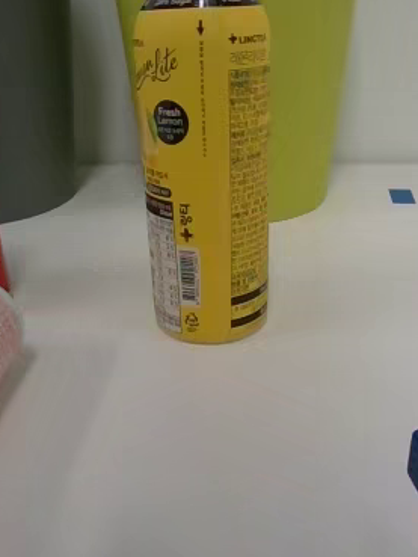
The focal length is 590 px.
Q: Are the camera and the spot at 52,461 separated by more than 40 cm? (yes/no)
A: no
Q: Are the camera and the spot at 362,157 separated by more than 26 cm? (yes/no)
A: yes
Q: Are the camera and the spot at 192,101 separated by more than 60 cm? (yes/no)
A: no
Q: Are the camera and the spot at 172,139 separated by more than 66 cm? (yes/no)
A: no
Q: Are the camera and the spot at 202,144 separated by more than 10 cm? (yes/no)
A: yes
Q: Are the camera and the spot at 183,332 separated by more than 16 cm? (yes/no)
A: yes
